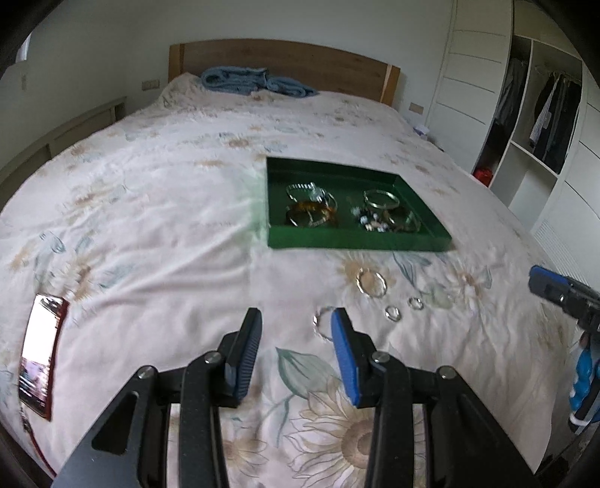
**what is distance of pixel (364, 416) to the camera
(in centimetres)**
Looking through the camera, pixel (364, 416) is about 15.7 centimetres away.

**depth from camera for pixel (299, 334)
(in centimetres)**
The camera is separated from pixel (299, 334) by 21.1 centimetres.

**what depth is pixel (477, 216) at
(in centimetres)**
Pixel (477, 216) has a depth from the camera of 48.3 centimetres.

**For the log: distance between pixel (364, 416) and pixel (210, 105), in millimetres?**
As the crow flies, pixel (364, 416) to pixel (210, 105) is 1401 millimetres.

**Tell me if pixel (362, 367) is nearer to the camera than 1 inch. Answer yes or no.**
no

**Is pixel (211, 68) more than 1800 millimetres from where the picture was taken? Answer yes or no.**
no

